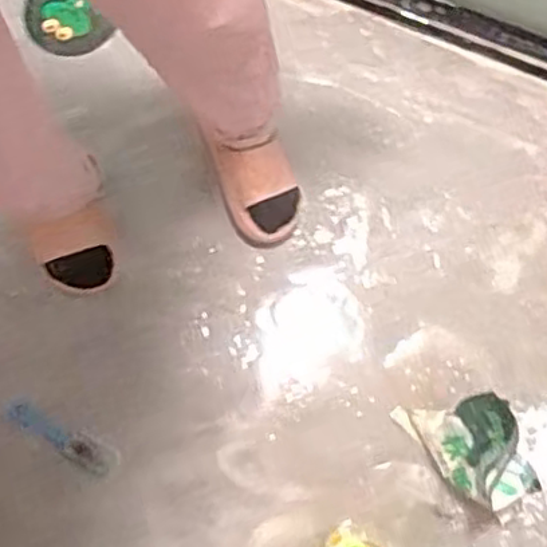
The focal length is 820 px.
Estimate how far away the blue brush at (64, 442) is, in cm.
104.8
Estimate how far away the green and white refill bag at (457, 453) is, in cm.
100.8
